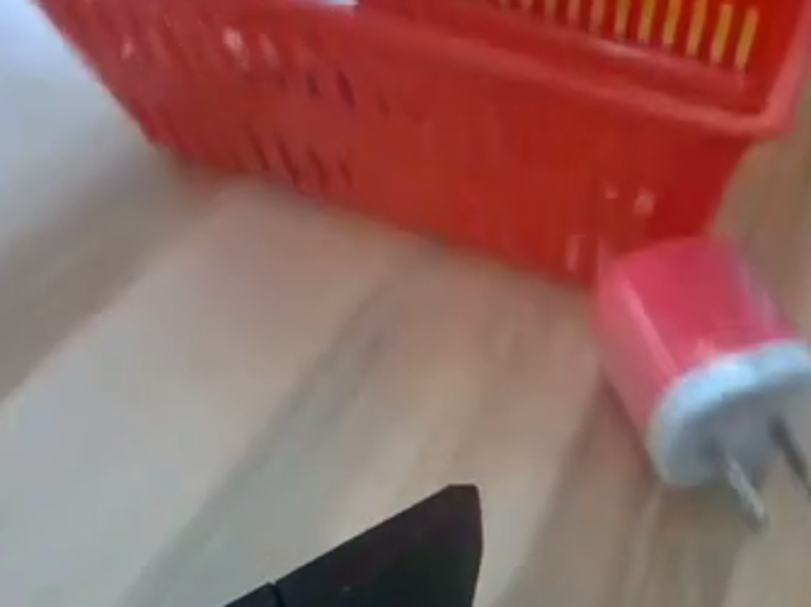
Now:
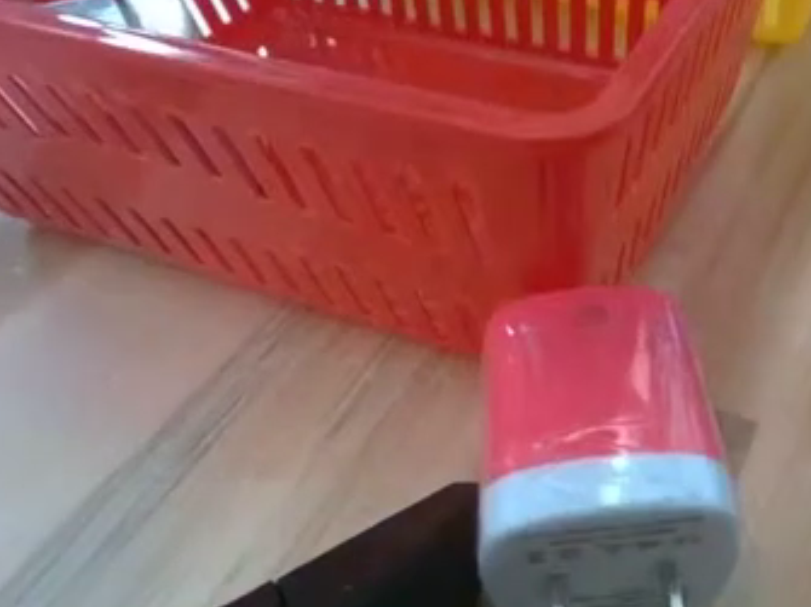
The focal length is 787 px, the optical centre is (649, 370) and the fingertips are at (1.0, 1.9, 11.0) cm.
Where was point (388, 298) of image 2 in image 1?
[535, 238]
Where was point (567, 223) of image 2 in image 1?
[714, 191]
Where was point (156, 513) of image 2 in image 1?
[342, 419]
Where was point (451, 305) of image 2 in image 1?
[594, 246]
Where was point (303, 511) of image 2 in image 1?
[467, 413]
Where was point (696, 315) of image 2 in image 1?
[752, 258]
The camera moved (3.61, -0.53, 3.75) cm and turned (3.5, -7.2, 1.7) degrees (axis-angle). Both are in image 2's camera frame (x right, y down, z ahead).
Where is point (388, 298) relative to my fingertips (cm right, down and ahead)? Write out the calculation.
Same point in image 1: (535, 238)
Lens distortion: small
With the camera's turn undone = (535, 238) rotated by (-3.5, 7.2, -1.7) degrees = (632, 290)
Shift in x = 632 - 388 = 244 px
Pixels from centre = 632 - 649 = -17 px
Depth = (focal length * move right - pixels from centre * move ahead) / shift = (787 * 3.61 - (-17) * 3.75) / 244 = (2841.07 - (-63.75)) / 244 = 2904.82 / 244 = 11.9 cm
Right of the camera = (x - centre x) * depth / focal length = (388 - 649) * 11.9 / 787 = -3.9 cm
Down from the camera = (y - centre y) * depth / focal length = (298 - 370) * 11.9 / 787 = -1.1 cm
From the fingertips = (right, down, depth) - fingertips = (-3.9, -1.1, 11.9) - (1.0, 1.9, 11.0) = (-4.9, -3.0, 0.9) cm
Would closing now pinch that exact spot? no
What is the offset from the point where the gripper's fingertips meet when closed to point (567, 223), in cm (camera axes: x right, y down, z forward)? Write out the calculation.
Same point in image 1: (714, 191)
Lens distortion: small
With the camera's turn undone = (714, 191) rotated by (-3.5, 7.2, -1.7) degrees = (809, 235)
Shift in x = 809 - 567 = 242 px
Pixels from centre = 809 - 649 = 160 px
Depth = (focal length * move right - pixels from centre * move ahead) / shift = (787 * 3.61 - 160 * 3.75) / 242 = (2841.07 - 600) / 242 = 2241.07 / 242 = 9.3 cm
Right of the camera = (x - centre x) * depth / focal length = (567 - 649) * 9.3 / 787 = -1.0 cm
Down from the camera = (y - centre y) * depth / focal length = (223 - 370) * 9.3 / 787 = -1.7 cm
From the fingertips = (right, down, depth) - fingertips = (-1.0, -1.7, 9.3) - (1.0, 1.9, 11.0) = (-2.0, -3.6, -1.7) cm
Would closing now pinch that exact spot? no
